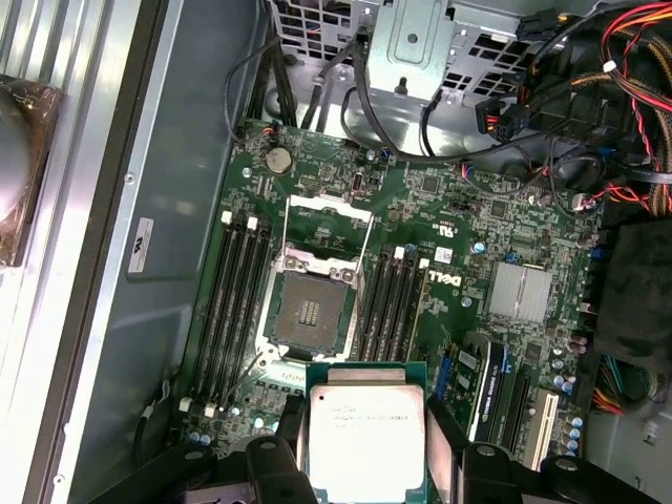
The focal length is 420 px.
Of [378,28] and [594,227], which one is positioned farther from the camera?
[594,227]

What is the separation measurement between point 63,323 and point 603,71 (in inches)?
12.59

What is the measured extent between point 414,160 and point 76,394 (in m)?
0.265

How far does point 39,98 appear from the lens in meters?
0.352

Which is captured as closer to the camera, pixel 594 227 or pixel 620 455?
pixel 620 455

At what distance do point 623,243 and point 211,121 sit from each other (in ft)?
0.996

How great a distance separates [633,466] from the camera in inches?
11.02

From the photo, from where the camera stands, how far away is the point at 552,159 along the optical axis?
0.322 metres

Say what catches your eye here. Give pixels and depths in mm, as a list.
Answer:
- cover (328, 223): 334 mm
- cpu (362, 446): 145 mm

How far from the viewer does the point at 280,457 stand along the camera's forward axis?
101 millimetres

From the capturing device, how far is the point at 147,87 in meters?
0.184

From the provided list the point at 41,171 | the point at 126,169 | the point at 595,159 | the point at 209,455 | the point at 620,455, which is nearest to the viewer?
the point at 209,455

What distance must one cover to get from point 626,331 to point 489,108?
17.8 centimetres

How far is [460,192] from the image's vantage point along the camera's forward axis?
334mm

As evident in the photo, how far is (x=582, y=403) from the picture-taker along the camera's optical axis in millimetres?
317

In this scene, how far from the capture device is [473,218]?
334mm

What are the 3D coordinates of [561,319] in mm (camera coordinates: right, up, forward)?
(183, -48, 332)

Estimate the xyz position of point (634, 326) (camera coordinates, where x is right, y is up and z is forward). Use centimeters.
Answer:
(19.7, -4.3, 26.9)
